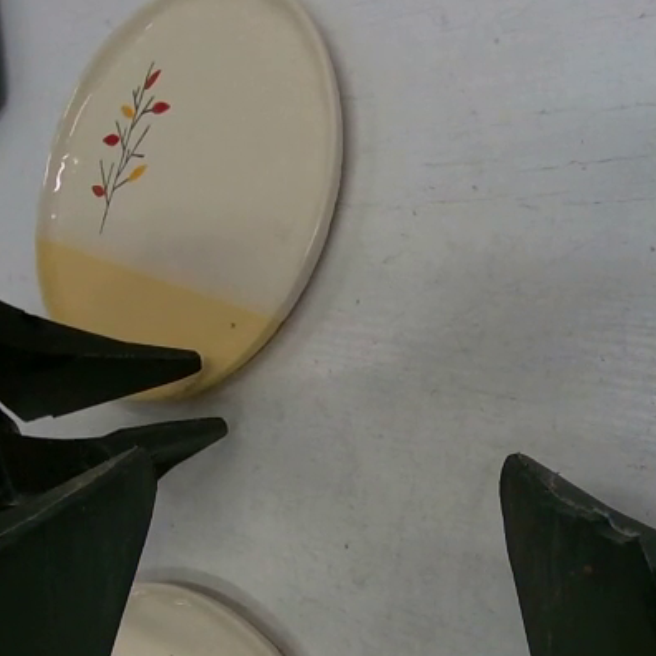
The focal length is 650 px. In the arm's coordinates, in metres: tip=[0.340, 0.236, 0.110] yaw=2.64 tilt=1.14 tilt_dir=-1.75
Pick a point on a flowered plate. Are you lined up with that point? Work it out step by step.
Flowered plate: at (196, 163)
Going straight down, the gripper lands at: (486, 479)
Gap right in the picture ≈ -0.144 m
Gap up in the picture ≈ 0.157 m
Picture right, in the arm's axes = (cos(yaw), sin(yaw)) = (cos(2.64), sin(2.64)) = (-0.877, 0.481)
Picture up, in the arm's axes = (-sin(yaw), cos(yaw)) = (-0.481, -0.877)
Move = gap right * picture right + gap up * picture up = -0.144 * (-0.877, 0.481) + 0.157 * (-0.481, -0.877) = (0.051, -0.207) m
New position = tip + move = (0.340, 0.236) + (0.051, -0.207) = (0.391, 0.029) m
Distance to move = sqrt(0.051^2 + (-0.207)^2) = 0.213 m
Lined up (within 0.02 m)? 0.213 >= 0.02, so no
